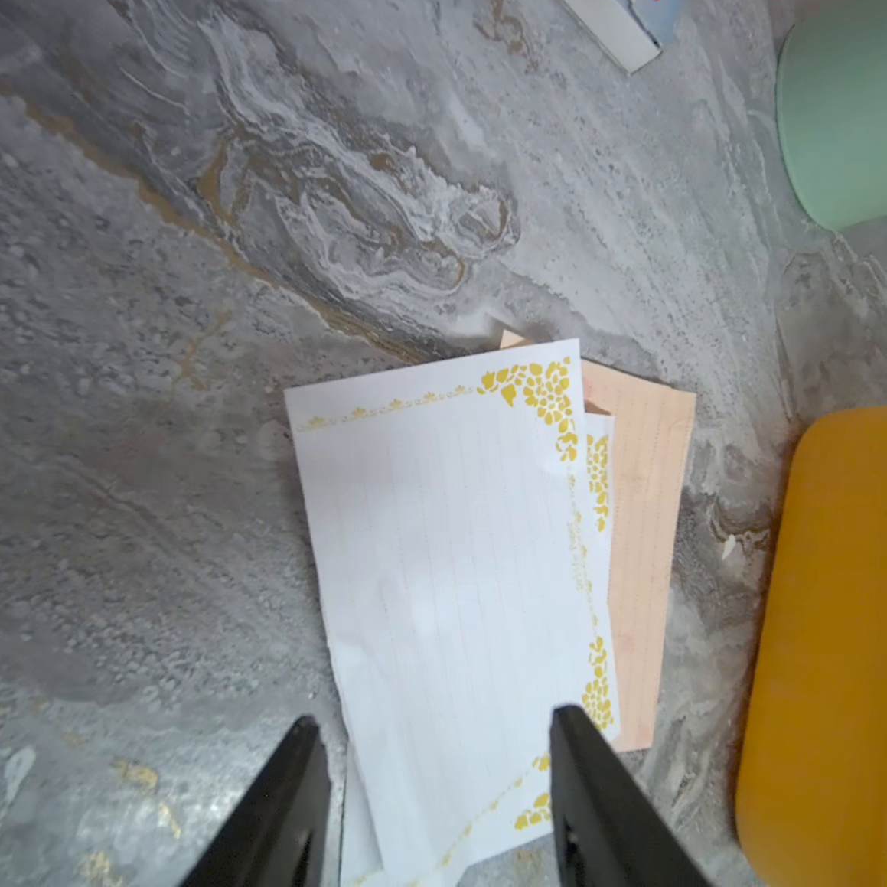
State the gripper-frame displacement from the fingertips to the stationery paper at 445,474.
0.002 meters right, 0.010 meters up and 0.070 meters forward
